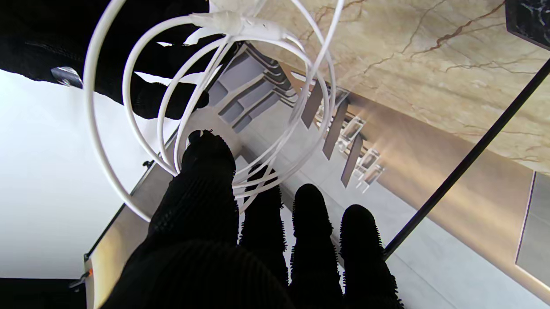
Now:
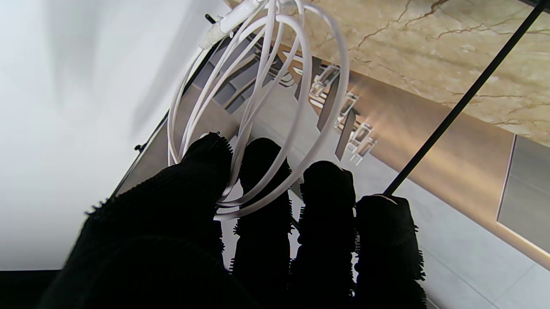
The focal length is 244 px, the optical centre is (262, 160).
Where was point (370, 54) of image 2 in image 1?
[376, 81]
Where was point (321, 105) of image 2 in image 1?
[328, 128]
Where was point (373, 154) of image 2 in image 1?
[380, 183]
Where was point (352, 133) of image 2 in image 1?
[358, 159]
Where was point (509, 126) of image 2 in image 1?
[528, 162]
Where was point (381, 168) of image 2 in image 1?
[388, 198]
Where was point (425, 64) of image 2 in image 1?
[433, 95]
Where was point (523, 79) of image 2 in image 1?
[540, 119]
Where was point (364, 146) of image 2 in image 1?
[371, 173]
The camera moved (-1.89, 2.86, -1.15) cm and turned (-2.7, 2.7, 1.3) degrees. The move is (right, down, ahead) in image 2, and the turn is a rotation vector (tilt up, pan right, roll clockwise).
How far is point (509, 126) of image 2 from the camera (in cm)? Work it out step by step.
In image 1: (528, 162)
Lens distortion: too large to triangulate
Depth ~ 34.0 cm
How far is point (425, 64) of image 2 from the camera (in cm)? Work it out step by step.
In image 1: (433, 95)
Lens distortion: small
With the camera's turn undone = (433, 95) rotated by (2.7, -2.7, -1.3) degrees = (417, 81)
Shift in y = 81 - 64 = 17 px
Pixels from centre = 81 - 160 = -79 px
Depth = (focal length * move down - pixels from centre * move ahead) / shift = (244 * 2.86 - (-79) * (-1.15)) / 17 = (697.84 - 90.85) / 17 = 606.99 / 17 = 35.7 cm
